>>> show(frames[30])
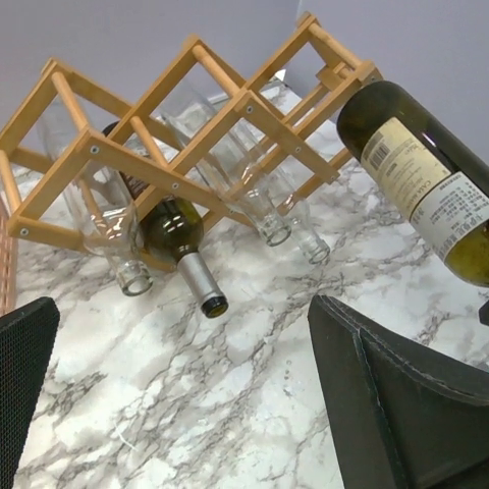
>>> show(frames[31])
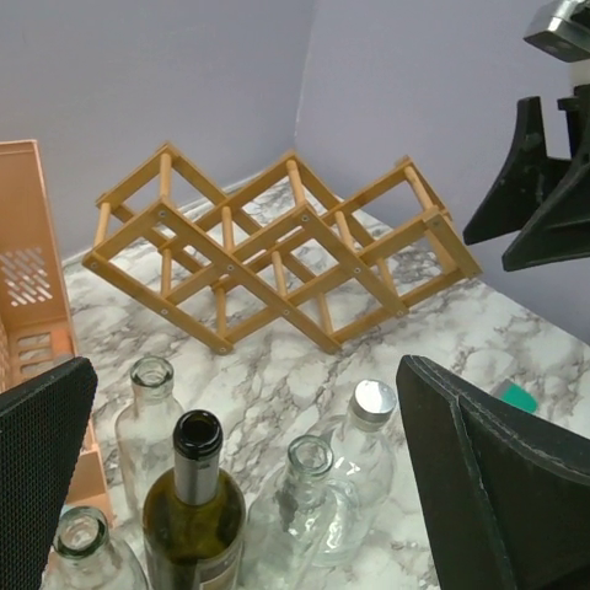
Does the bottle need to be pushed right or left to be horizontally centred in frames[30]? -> left
